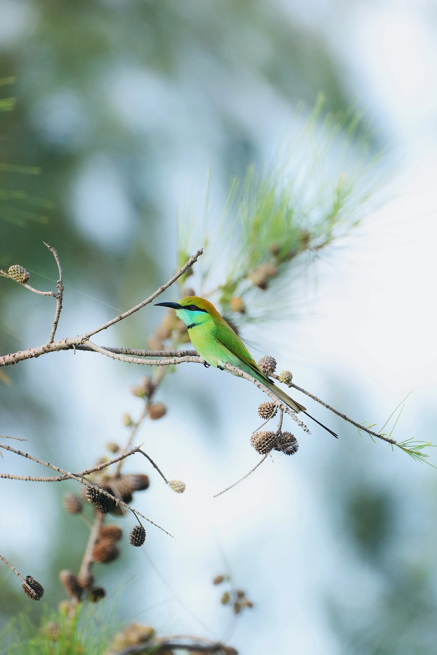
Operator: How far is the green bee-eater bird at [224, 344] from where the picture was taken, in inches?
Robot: About 31.4 inches.
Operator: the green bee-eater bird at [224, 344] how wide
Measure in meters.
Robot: About 0.038 meters.
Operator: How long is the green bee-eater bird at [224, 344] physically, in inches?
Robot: About 8.3 inches.
